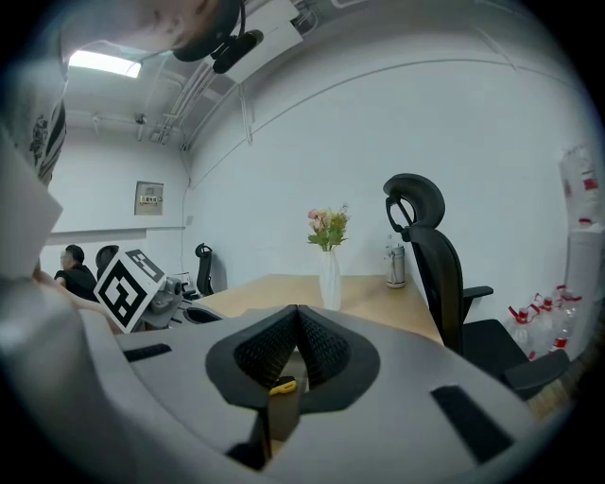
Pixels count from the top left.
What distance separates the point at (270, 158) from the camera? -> 43.4 inches.
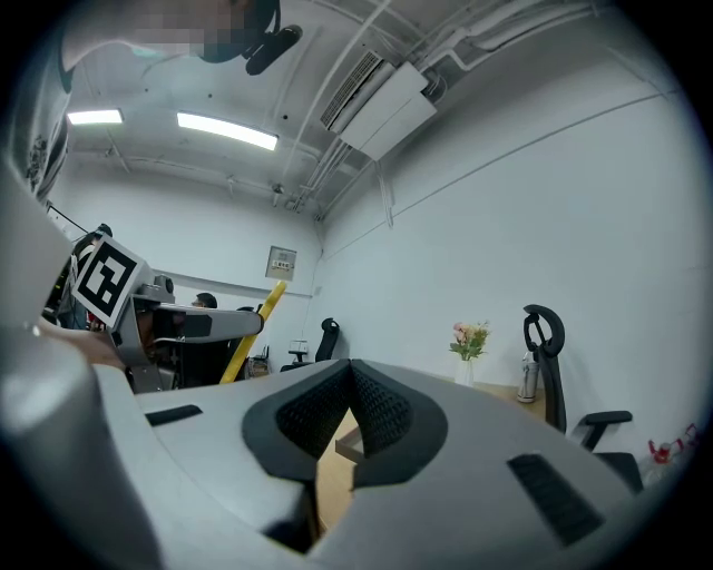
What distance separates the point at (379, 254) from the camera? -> 66.9 inches.
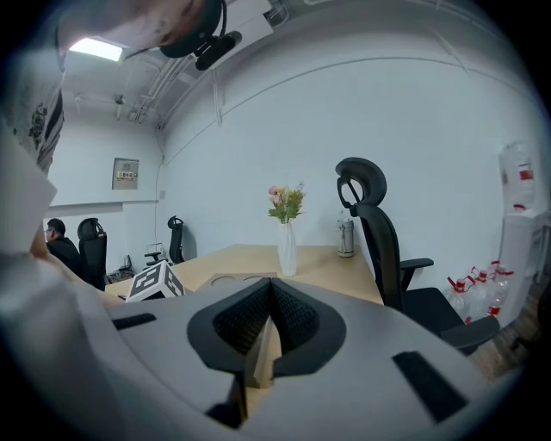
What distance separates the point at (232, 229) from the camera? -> 47.0 inches.
